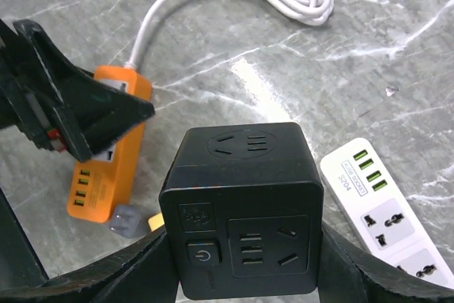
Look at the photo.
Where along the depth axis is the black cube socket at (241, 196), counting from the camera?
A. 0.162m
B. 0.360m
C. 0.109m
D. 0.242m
C.
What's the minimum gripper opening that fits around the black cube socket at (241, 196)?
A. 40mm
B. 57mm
B.
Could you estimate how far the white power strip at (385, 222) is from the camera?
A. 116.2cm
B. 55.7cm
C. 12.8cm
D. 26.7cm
D.
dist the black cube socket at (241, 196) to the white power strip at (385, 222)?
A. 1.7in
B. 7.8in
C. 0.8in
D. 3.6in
B.
